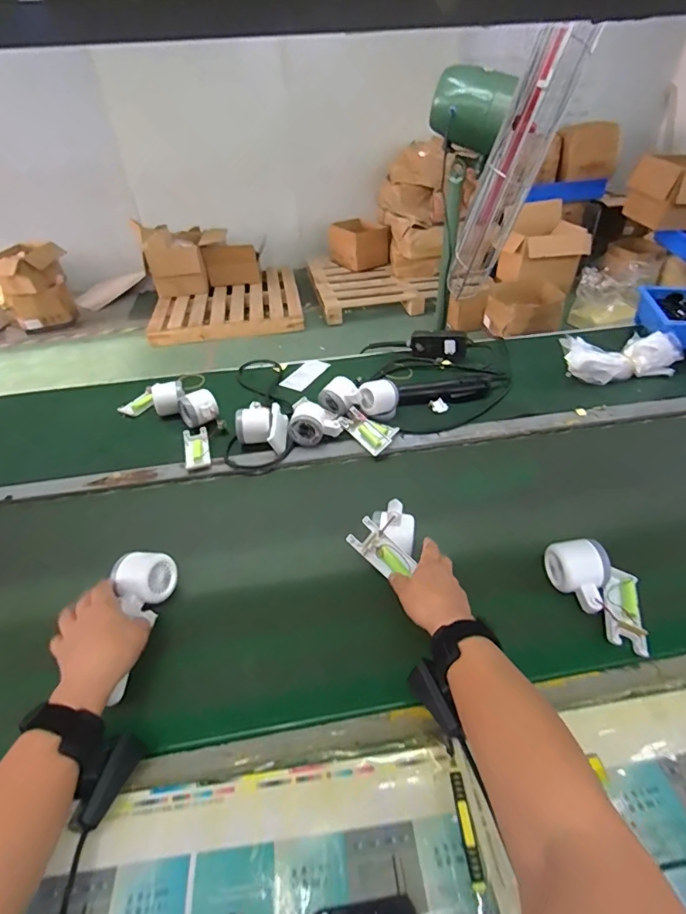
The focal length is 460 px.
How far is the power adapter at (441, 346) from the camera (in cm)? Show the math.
Opposite edges: (409, 341), (467, 348)
Real size ≈ 12.5 cm
Size in pixels = √((467 − 409)² + (348 − 341)²) = 58 px
Depth = focal length × real size ÷ size in pixels = 460 × 12.5 ÷ 58 = 99.1 cm
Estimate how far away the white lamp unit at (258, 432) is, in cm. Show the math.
Opposite edges: (234, 426), (288, 426)
Real size ≈ 9.3 cm
Size in pixels = 288 − 234 = 54 px
Depth = focal length × real size ÷ size in pixels = 460 × 9.3 ÷ 54 = 79.2 cm
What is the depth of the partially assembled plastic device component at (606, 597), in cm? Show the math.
Opposite edges: (544, 551), (649, 654)
Real size ≈ 17.0 cm
Size in pixels = √((649 − 544)² + (654 − 551)²) = 147 px
Depth = focal length × real size ÷ size in pixels = 460 × 17.0 ÷ 147 = 53.2 cm
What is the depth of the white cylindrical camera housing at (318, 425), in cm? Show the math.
Opposite edges: (287, 428), (343, 428)
Real size ≈ 9.7 cm
Size in pixels = 343 − 287 = 56 px
Depth = focal length × real size ÷ size in pixels = 460 × 9.7 ÷ 56 = 79.7 cm
